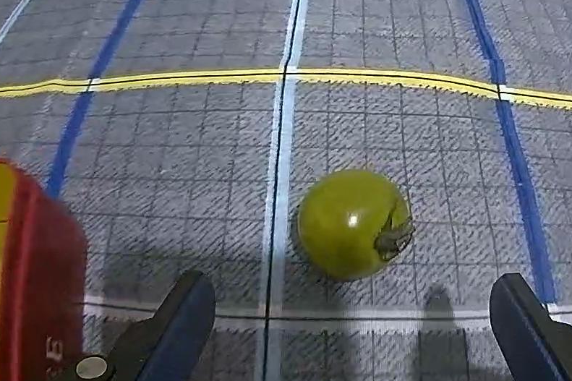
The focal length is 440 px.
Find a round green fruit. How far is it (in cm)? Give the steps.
Pixel: (354, 222)
Opposite edges: (306, 253), (400, 191)
Size in pixels = √((400 − 306)² + (253 − 191)²) = 113 px
Physical size ≈ 3.6 cm
Depth = focal length × physical size ÷ size in pixels = 440 × 3.6 ÷ 113 = 14.0 cm
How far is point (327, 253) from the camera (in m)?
0.136
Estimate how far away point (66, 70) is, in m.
0.205
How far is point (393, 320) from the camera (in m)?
0.147
